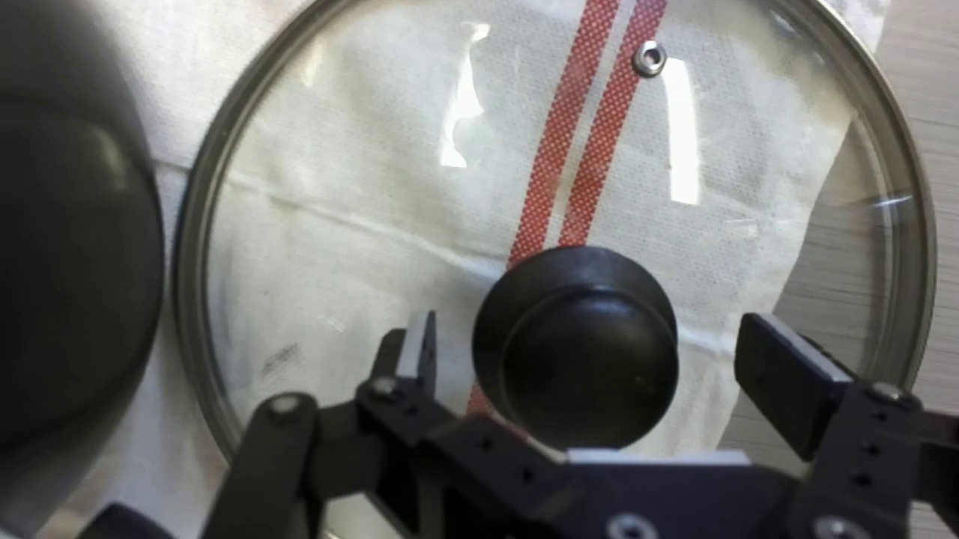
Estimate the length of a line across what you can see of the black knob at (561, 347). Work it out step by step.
True size ≈ 5.6 cm
Endpoints: (472, 350), (677, 344)
Size in the image = √((677 − 472)² + (350 − 344)²) = 205 px
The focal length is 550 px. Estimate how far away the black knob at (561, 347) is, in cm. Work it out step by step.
Depth = focal length × true size / size in the image = 550 × 5.6 / 205 = 15.0 cm
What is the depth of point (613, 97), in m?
0.182
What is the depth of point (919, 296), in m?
0.193
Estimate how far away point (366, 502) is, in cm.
21.3
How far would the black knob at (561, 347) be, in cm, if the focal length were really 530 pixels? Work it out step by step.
Depth = focal length × true size / size in the image = 530 × 5.6 / 205 = 14.5 cm
